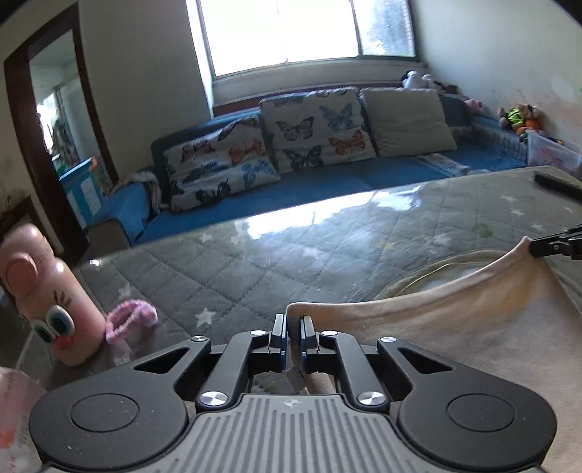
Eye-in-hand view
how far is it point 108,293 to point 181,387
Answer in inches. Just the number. 13.3
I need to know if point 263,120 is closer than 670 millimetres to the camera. No.
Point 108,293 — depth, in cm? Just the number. 31.4
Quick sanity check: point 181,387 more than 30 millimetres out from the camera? Yes.
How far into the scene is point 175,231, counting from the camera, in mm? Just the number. 1146
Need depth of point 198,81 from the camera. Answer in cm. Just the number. 141.4
